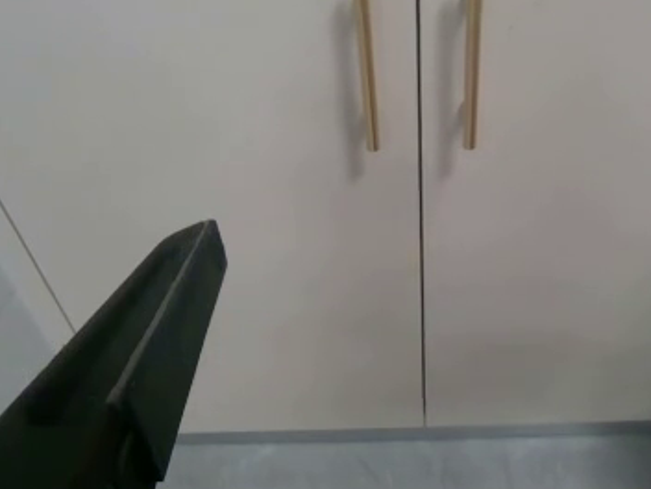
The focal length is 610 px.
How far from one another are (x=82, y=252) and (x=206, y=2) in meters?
0.294

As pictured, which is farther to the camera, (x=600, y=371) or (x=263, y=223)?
(x=600, y=371)

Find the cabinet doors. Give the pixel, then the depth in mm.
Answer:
[592, 202], 530 mm

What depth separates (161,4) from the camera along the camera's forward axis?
0.455 meters

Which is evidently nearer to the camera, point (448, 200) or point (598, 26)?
point (598, 26)

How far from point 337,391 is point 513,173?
365 mm

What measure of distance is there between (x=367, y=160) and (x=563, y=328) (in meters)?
0.307

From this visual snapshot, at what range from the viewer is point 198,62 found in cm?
48.0

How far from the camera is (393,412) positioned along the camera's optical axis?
765 millimetres

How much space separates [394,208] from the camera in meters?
0.551

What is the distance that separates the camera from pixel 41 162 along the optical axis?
558 mm

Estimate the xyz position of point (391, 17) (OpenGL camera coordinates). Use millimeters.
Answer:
(48, 165, -440)

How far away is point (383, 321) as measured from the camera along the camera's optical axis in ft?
2.140

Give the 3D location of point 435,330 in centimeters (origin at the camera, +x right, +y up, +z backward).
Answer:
(12.3, -9.6, -65.8)

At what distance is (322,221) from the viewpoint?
0.568 meters

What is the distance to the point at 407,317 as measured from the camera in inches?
25.49

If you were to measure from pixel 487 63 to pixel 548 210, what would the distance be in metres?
0.159

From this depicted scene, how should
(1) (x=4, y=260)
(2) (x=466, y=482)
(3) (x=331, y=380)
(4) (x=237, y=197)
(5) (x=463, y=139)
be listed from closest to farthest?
(5) (x=463, y=139)
(4) (x=237, y=197)
(1) (x=4, y=260)
(3) (x=331, y=380)
(2) (x=466, y=482)
